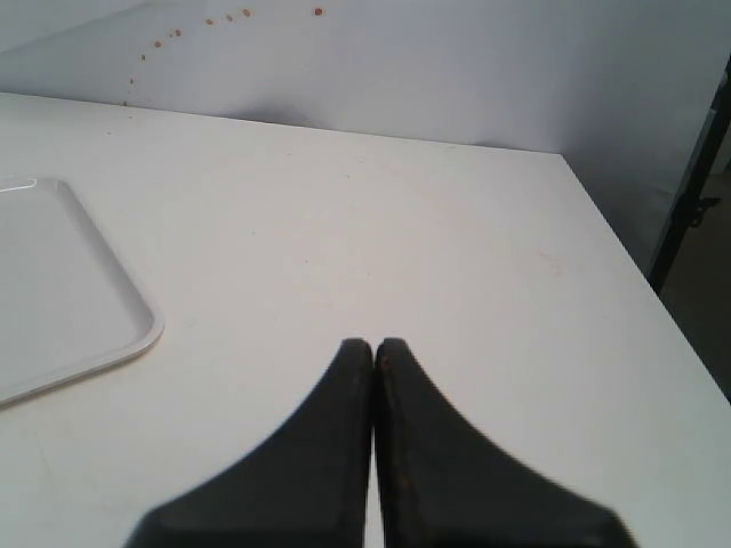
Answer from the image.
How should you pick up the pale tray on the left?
Grip it gently by its raised rim and keep it level as you lift.
how far is the point at (x=592, y=306) from the point at (x=722, y=54) in real life
Give it in inches.
15.6 in.
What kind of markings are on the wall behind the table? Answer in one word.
Spots
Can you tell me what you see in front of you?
I see a mostly bare white table with part of a pale, shallow tray on the left, a light wall behind it with a few small brown spots, and my dark gripper at the bottom.
Distance of the point at (x=311, y=288) relative to the point at (x=700, y=182), in inches?
22.0 in.
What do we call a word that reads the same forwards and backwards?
It's called a palindrome, like the word "level".
how far away is the point at (x=700, y=182) from the camera in this shot
Give it in inches.
28.3 in.
